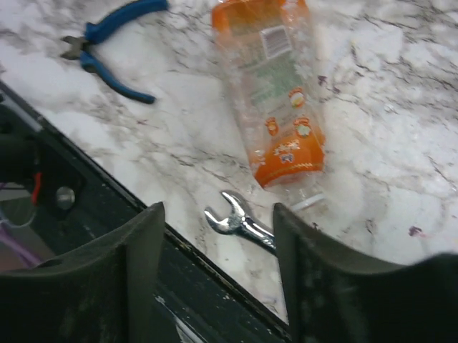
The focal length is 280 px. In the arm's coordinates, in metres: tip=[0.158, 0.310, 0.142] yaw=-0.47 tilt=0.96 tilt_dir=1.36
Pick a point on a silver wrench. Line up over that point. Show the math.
Silver wrench: at (240, 224)
Spot straight below the gripper: (273, 198)
Offset right in the picture ≈ -0.032 m
Offset up in the picture ≈ -0.025 m
Picture right, in the arm's axes = (cos(yaw), sin(yaw)) = (cos(-0.47), sin(-0.47)) = (0.892, -0.453)
Picture up, in the arm's axes = (-sin(yaw), cos(yaw)) = (0.453, 0.892)
Move = offset right × picture right + offset up × picture up = -0.032 × (0.892, -0.453) + (-0.025) × (0.453, 0.892) = (-0.040, -0.008) m
Target = tip + move = (0.158, 0.310) + (-0.040, -0.008) = (0.118, 0.302) m
Distance to move = √((-0.040)² + (-0.008)²) = 0.041 m
Lined up before the move (within 0.02 m)? 0.041 ≥ 0.02, so no
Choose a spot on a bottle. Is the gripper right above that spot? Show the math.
Bottle: at (265, 43)
Spot straight below the gripper: (273, 198)
Offset right in the picture ≈ 0.005 m, after correcting for the viewing angle (in raw pixels, the point is left of the landing spot)
Offset up in the picture ≈ 0.135 m
Picture right, in the arm's axes = (cos(yaw), sin(yaw)) = (cos(-0.47), sin(-0.47)) = (0.892, -0.453)
Picture up, in the arm's axes = (-sin(yaw), cos(yaw)) = (0.453, 0.892)
Move = offset right × picture right + offset up × picture up = 0.005 × (0.892, -0.453) + 0.135 × (0.453, 0.892) = (0.066, 0.118) m
Target = tip + move = (0.158, 0.310) + (0.066, 0.118) = (0.224, 0.428) m
Distance to move = √(0.066² + 0.118²) = 0.135 m
Lined up (within 0.02 m)? 0.135 ≥ 0.02, so no
